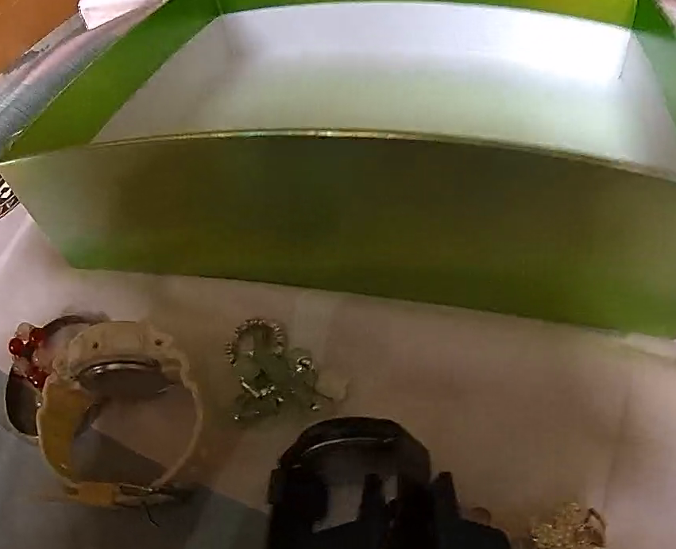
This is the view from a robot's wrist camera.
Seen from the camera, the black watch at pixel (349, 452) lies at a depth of 120 millimetres.
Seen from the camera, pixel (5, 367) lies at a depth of 194 millimetres.
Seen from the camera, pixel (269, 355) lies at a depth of 162 millimetres.
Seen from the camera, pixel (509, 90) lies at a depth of 256 millimetres.
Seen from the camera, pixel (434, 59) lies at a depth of 288 millimetres.
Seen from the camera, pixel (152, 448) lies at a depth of 155 millimetres.
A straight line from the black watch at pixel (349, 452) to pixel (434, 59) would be 255 millimetres long.
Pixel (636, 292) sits 134 millimetres from the camera.
